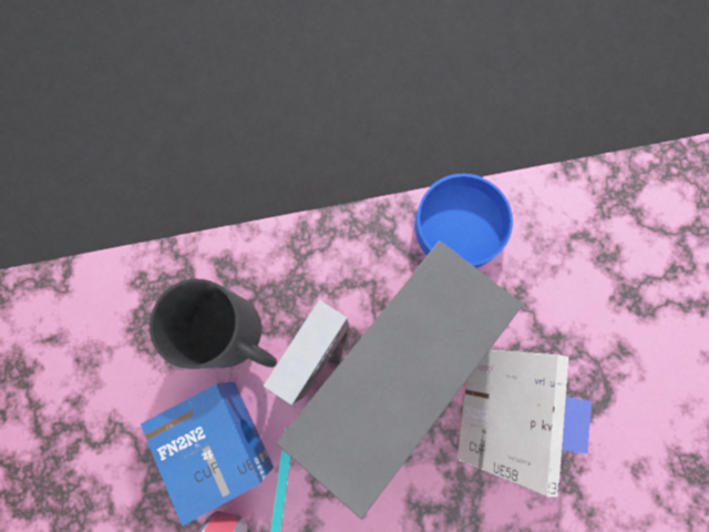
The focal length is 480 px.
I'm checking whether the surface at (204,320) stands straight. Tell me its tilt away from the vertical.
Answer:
90 degrees
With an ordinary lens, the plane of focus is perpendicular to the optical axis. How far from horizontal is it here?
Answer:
11 degrees
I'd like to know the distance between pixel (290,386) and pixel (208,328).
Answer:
14.8 centimetres
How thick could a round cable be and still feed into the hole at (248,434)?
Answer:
3.4 centimetres
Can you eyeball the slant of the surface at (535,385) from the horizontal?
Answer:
62 degrees
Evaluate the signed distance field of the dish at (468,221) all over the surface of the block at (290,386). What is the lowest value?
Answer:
11.8 centimetres
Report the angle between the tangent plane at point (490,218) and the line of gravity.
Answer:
90 degrees
